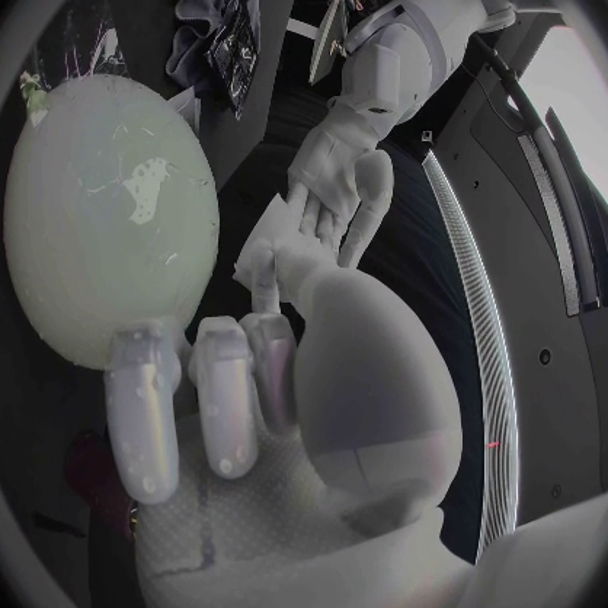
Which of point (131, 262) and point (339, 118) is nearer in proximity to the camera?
point (131, 262)

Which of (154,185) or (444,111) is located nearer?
(154,185)

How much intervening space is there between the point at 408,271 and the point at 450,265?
69.0cm

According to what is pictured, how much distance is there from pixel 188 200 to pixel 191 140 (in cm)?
3.5

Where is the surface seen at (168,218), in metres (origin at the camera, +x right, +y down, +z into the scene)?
(-0.067, -0.033, 0.079)

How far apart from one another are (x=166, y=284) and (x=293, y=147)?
4.180 feet

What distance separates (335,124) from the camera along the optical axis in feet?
0.613

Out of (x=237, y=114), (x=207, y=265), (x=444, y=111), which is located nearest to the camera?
(x=207, y=265)

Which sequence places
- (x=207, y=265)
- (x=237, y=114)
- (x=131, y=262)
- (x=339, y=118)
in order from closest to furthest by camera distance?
(x=131, y=262) < (x=207, y=265) < (x=339, y=118) < (x=237, y=114)

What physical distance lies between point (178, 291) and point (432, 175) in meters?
2.980

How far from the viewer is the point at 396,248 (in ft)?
3.802

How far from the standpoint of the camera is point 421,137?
2.100 meters

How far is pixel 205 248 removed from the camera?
11.3 cm

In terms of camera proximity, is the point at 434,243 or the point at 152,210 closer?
the point at 152,210

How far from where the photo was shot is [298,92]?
1.565m

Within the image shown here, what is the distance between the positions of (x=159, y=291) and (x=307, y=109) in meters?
1.935

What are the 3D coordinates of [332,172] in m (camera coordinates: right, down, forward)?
(0.032, -0.118, 0.199)

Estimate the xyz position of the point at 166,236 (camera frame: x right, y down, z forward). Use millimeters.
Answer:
(-68, -26, 80)

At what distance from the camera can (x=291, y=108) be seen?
1.338 meters

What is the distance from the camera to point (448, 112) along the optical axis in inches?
70.41

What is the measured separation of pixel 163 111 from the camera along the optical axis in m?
0.070

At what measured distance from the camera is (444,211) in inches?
69.72

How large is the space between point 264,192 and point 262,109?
410 millimetres
